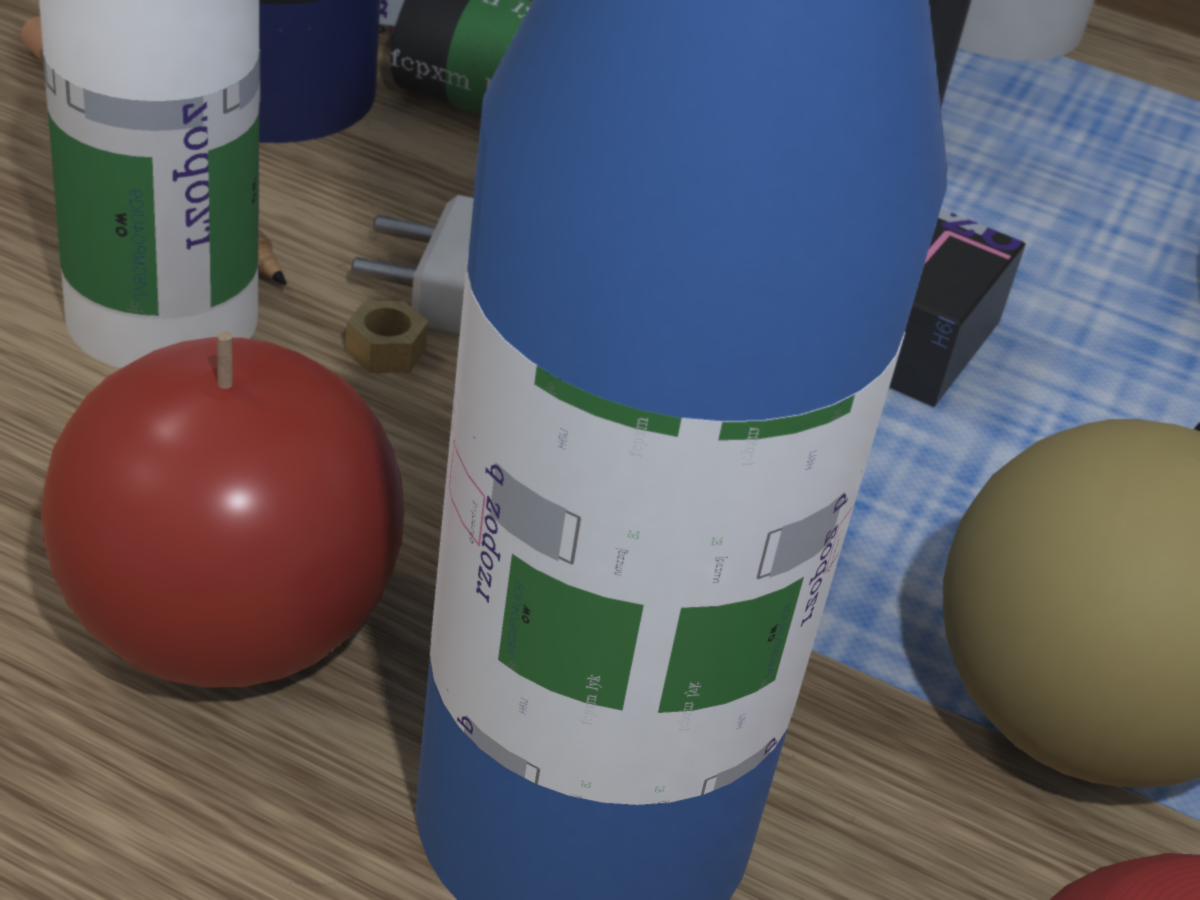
Camera distance of the nut @ (386, 336)?
A. 40 centimeters
B. 60 centimeters
Answer:
A
Can you tell how far the ball @ (1087, 602) is from the camera?
A. 30 centimeters
B. 57 centimeters
Answer:
A
Less than 60 centimeters from the camera: is that where point (634, 686) is?
A. No
B. Yes
Answer:
B
Quick one: depth of point (991, 566)?
A. 16 centimeters
B. 61 centimeters
C. 31 centimeters
Answer:
C
From where this photo was taken, how far away is point (133, 189)?
A. 56 centimeters
B. 36 centimeters
Answer:
B
Camera-to-point (207, 511) range?
A. 160 centimeters
B. 90 centimeters
C. 51 centimeters
D. 29 centimeters
Answer:
D
Tell me how far into the scene point (990, 685) sits, measured from the camera.
A. 57 centimeters
B. 31 centimeters
C. 17 centimeters
Answer:
B
Need the farther of point (194, 613) and point (866, 692) from the camera.
A. point (194, 613)
B. point (866, 692)
Answer:
B
